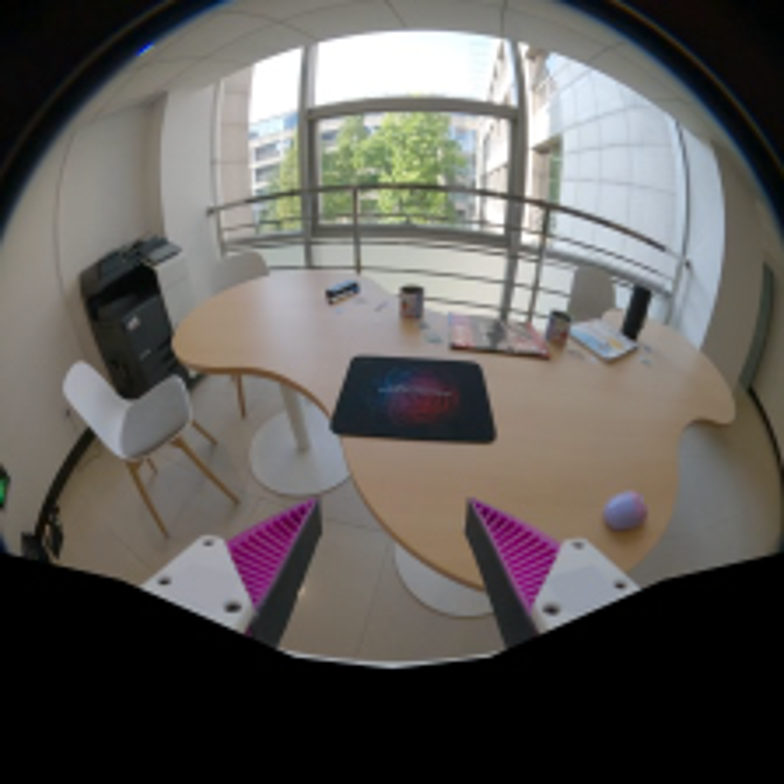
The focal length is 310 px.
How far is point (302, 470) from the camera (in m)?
1.341
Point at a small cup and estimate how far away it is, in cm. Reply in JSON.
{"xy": [414, 309], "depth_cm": 86.4}
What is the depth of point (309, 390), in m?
0.623
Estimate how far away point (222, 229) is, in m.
2.082
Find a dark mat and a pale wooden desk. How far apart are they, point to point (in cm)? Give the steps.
Dark mat: at (418, 400), depth ≈ 59.7 cm
Pale wooden desk: at (316, 351), depth ≈ 74.1 cm
Offset across the image ≈ 26.5 cm
Depth offset = 74.1 − 59.7 = 14.4 cm
Total distance = √(offset across the image² + depth offset²) = √(26.5² + 14.4²) = 30.2 cm
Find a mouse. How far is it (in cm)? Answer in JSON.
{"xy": [628, 509], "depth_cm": 33.9}
